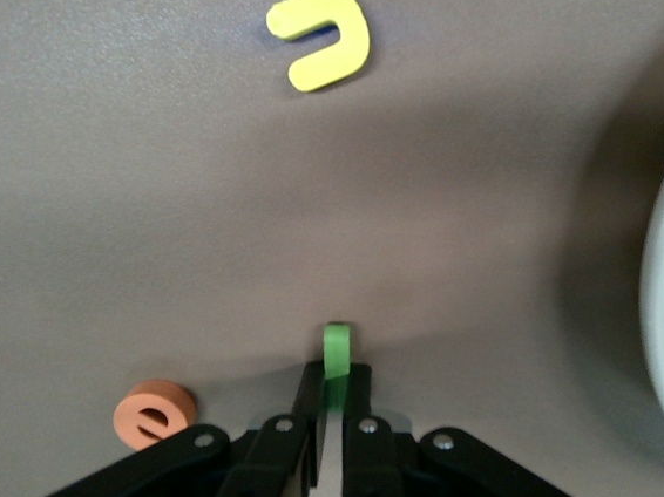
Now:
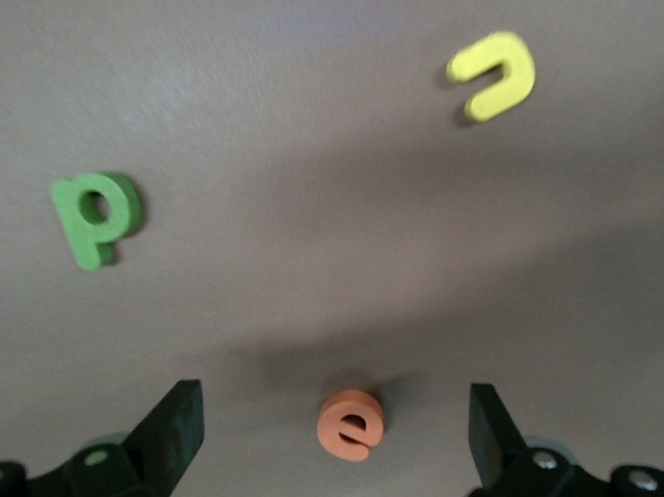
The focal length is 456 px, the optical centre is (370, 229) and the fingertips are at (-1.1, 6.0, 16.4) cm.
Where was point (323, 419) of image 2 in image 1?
[120, 408]
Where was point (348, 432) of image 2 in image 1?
[147, 425]
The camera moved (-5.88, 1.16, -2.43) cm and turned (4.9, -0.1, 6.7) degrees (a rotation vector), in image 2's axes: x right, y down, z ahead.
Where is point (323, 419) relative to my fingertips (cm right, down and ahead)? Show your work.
Match in image 1: (120, 408)
Lens distortion: small
With the camera's turn undone = (120, 408) rotated by (-4.9, 0.1, -6.7) degrees = (137, 484)
Disparity in x = 137 - 323 = -186 px
Pixels from centre = 137 - 370 = -233 px
Depth = (focal length * move right - pixels from centre * move ahead) / disparity = (456 * (-5.88) - (-233) * (-2.43)) / (-186) = (-2681.28 - 566.19) / (-186) = -3247.47 / (-186) = 17.5 cm
Right of the camera = (x - centre x) * depth / focal length = (323 - 370) * 17.5 / 456 = -1.8 cm
Down from the camera = (y - centre y) * depth / focal length = (419 - 229) * 17.5 / 456 = 7.3 cm
Offset = (right, down, depth) - fingertips = (-1.8, 7.3, 17.5) - (-1.1, 6.0, 16.4) = (-0.7, 1.3, 1.1) cm
Between the fingers? maybe
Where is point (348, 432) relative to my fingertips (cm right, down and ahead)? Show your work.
Match in image 1: (147, 425)
Lens distortion: small
With the camera's turn undone = (147, 425) rotated by (-4.9, 0.1, -6.7) degrees = (166, 499)
Disparity in x = 166 - 348 = -182 px
Pixels from centre = 166 - 370 = -204 px
Depth = (focal length * move right - pixels from centre * move ahead) / disparity = (456 * (-5.88) - (-204) * (-2.43)) / (-182) = (-2681.28 - 495.72) / (-182) = -3177 / (-182) = 17.5 cm
Right of the camera = (x - centre x) * depth / focal length = (348 - 370) * 17.5 / 456 = -0.8 cm
Down from the camera = (y - centre y) * depth / focal length = (432 - 229) * 17.5 / 456 = 7.8 cm
Offset = (right, down, depth) - fingertips = (-0.8, 7.8, 17.5) - (-1.1, 6.0, 16.4) = (0.3, 1.8, 1.1) cm
Between the fingers? no
